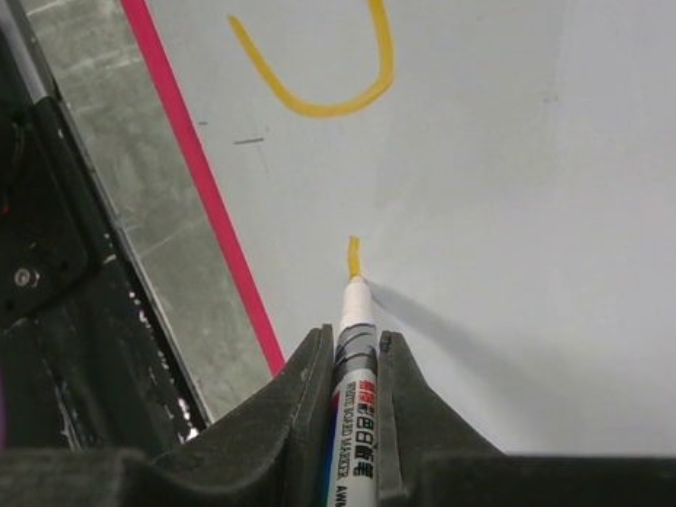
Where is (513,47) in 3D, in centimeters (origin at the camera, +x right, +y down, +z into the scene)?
(4.2, -4.9, 14.9)

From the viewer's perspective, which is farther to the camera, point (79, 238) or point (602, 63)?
point (79, 238)

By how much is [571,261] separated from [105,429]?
0.845 ft

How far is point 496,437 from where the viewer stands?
0.694 ft

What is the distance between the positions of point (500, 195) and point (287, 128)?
0.060 metres

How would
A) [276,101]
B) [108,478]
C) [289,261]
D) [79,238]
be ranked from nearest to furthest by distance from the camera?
1. [108,478]
2. [276,101]
3. [289,261]
4. [79,238]

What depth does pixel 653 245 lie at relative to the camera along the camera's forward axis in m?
0.166

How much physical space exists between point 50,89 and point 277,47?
284 millimetres

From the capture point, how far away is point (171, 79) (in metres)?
0.169

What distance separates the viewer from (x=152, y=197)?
0.351 meters

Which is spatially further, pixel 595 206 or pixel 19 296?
pixel 19 296

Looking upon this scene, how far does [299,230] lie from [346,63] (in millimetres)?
49

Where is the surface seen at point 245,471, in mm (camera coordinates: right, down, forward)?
(-10, 24, 70)

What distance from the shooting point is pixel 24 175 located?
0.372m

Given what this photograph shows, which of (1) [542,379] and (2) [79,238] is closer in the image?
(1) [542,379]

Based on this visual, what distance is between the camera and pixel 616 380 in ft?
0.626

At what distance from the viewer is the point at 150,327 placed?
335 mm

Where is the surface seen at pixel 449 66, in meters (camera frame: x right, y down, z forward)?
(0.028, -0.046, 0.155)

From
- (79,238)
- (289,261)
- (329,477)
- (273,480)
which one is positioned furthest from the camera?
(79,238)

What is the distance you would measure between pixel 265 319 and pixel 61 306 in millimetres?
202

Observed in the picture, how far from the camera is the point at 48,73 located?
0.396 metres

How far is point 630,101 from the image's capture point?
0.149 meters
